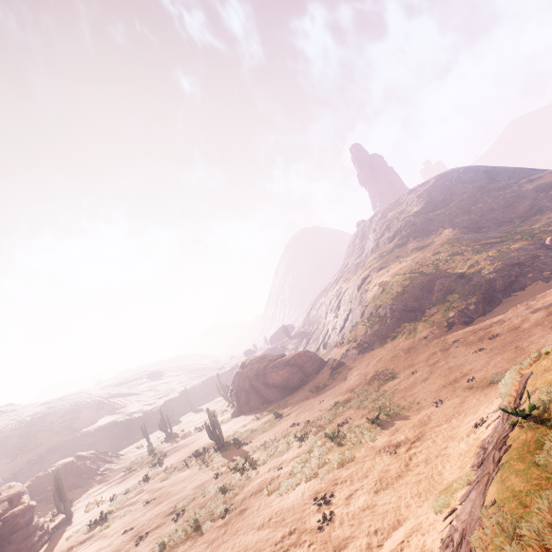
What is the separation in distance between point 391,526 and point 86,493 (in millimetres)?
33836

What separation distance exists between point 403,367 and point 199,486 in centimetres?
1452

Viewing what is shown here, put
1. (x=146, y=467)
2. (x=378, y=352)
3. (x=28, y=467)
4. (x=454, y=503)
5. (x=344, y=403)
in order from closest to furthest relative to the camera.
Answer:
1. (x=454, y=503)
2. (x=344, y=403)
3. (x=378, y=352)
4. (x=146, y=467)
5. (x=28, y=467)

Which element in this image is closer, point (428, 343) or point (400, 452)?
point (400, 452)

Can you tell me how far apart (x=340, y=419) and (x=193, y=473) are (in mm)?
10484

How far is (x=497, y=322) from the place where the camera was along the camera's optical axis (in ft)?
68.7

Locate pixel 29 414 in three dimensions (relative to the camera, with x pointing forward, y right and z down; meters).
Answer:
(69.72, -54.53, 30.73)

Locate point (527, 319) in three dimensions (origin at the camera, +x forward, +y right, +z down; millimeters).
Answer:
(18622, 15688, 2713)

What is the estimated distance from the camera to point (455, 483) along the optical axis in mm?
7789

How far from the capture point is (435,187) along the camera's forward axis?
2609 inches

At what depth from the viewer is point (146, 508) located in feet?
57.9

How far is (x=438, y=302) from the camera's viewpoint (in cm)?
2809

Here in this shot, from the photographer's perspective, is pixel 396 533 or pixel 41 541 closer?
pixel 396 533

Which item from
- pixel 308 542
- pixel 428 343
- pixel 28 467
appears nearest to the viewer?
pixel 308 542

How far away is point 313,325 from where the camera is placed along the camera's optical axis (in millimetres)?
67450

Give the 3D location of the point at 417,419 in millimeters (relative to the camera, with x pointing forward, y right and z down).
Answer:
(12713, 5923, 5979)

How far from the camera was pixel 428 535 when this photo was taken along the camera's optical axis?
6511 mm

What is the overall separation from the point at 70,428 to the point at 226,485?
212 ft

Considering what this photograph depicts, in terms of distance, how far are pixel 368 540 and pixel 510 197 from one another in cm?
5673

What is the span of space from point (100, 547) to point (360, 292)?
1470 inches

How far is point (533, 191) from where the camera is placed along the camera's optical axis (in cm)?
4582

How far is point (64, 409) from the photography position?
70.5 metres

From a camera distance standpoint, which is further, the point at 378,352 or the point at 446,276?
the point at 446,276
